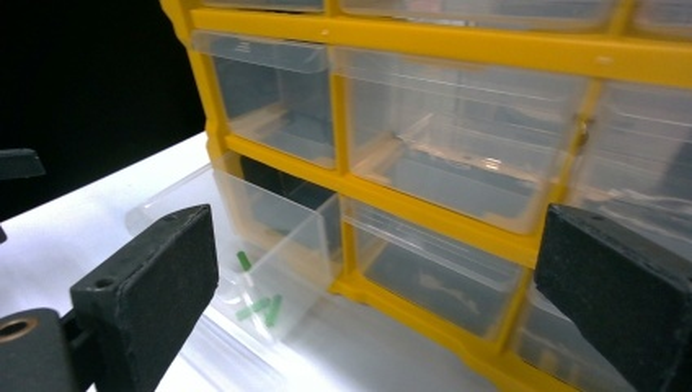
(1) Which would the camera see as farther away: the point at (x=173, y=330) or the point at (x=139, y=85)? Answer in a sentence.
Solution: Given the point at (x=173, y=330) and the point at (x=139, y=85), the farther one from the lens is the point at (x=139, y=85).
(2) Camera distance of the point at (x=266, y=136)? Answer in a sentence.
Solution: From the lens, the point at (x=266, y=136) is about 10.5 inches away.
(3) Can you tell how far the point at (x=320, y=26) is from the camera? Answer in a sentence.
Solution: Looking through the camera, the point at (x=320, y=26) is about 7.1 inches away.
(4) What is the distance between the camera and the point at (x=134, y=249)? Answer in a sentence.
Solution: The point at (x=134, y=249) has a depth from the camera of 2.8 inches.
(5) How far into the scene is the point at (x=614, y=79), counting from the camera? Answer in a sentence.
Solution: The camera is separated from the point at (x=614, y=79) by 4.7 inches.
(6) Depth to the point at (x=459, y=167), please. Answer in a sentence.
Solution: The point at (x=459, y=167) sits 7.2 inches from the camera.
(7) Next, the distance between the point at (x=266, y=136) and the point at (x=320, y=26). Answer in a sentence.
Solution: The Euclidean distance from the point at (x=266, y=136) to the point at (x=320, y=26) measures 4.2 inches.
